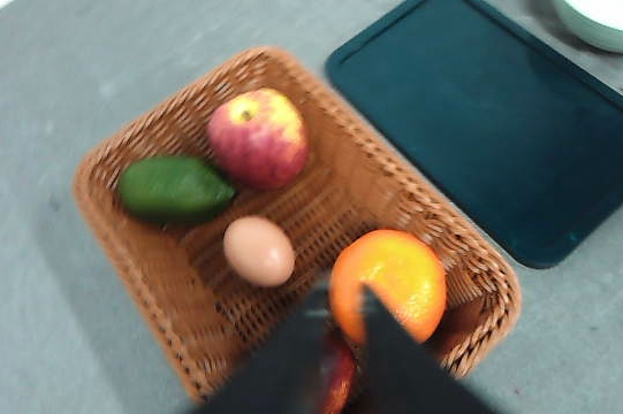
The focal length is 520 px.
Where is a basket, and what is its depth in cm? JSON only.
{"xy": [357, 186], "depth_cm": 40.5}
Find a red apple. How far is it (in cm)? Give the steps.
Pixel: (257, 137)
Opposite edges: (243, 95), (275, 188)
Size in the image = √((275 - 243)² + (188 - 95)²) = 98 px
True size ≈ 7.5 cm
Depth = focal length · true size / size in the image = 520 · 7.5 / 98 = 39.8 cm
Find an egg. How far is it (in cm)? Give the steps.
Pixel: (257, 248)
Opposite edges: (223, 251), (293, 251)
Size in the image = 293 - 223 = 70 px
True size ≈ 4.9 cm
Depth = focal length · true size / size in the image = 520 · 4.9 / 70 = 36.4 cm
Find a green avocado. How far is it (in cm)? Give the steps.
Pixel: (162, 189)
Opposite edges: (118, 189), (234, 189)
Size in the image = 234 - 118 = 116 px
True size ≈ 8.4 cm
Depth = focal length · true size / size in the image = 520 · 8.4 / 116 = 37.7 cm
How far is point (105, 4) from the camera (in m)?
0.580
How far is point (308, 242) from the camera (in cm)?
40.6
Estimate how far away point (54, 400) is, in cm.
38.5
